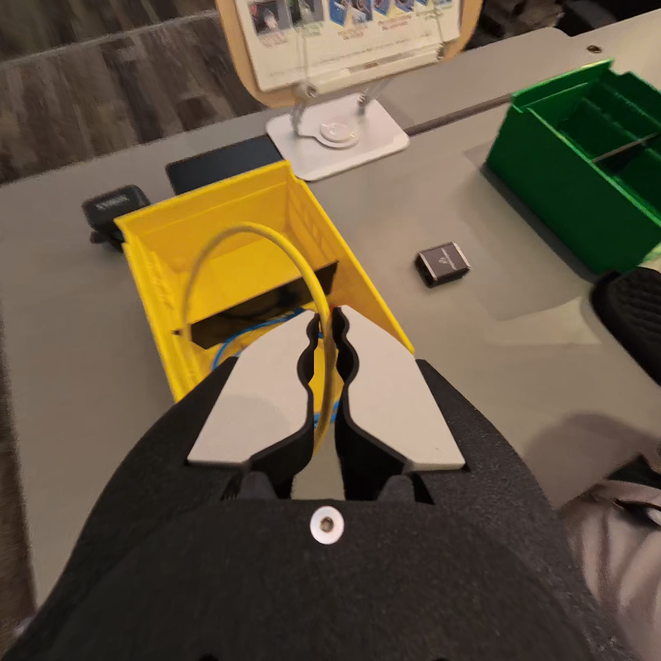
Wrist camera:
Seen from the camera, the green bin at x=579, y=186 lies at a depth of 37.9 centimeters.
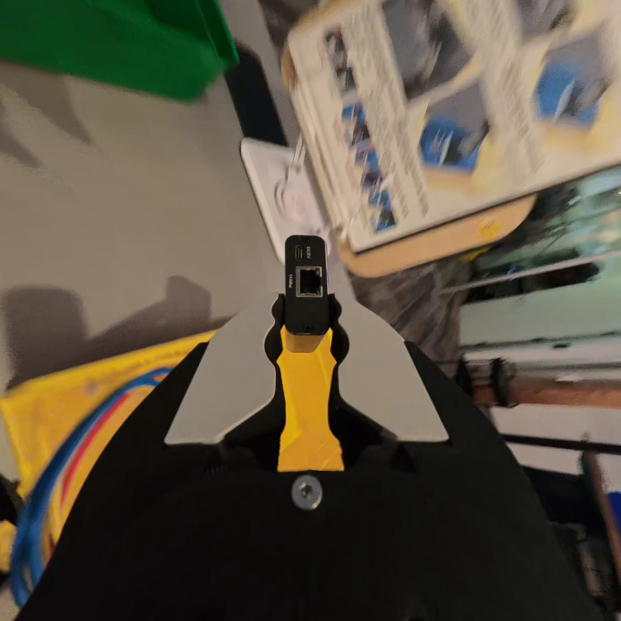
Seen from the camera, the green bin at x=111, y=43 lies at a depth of 25.3 centimeters.
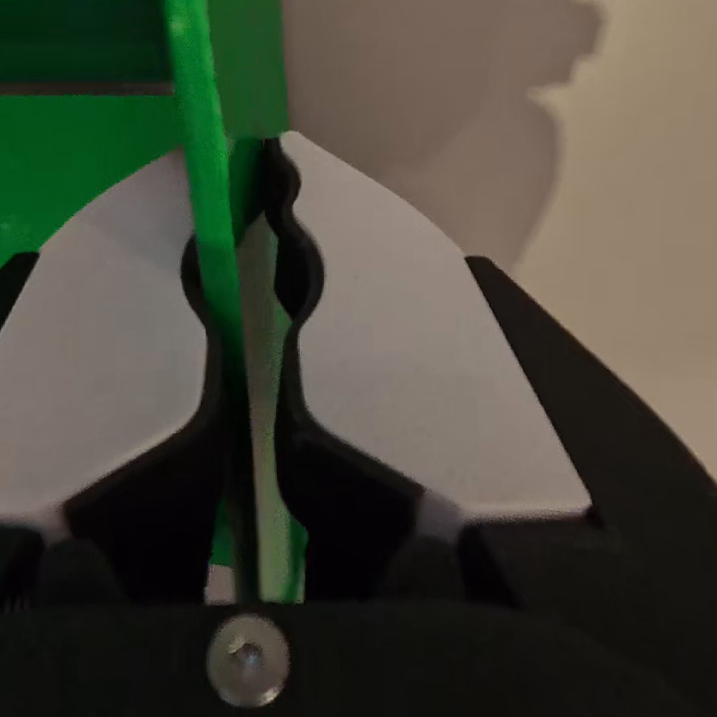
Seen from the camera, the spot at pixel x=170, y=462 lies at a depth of 7.2 centimeters.
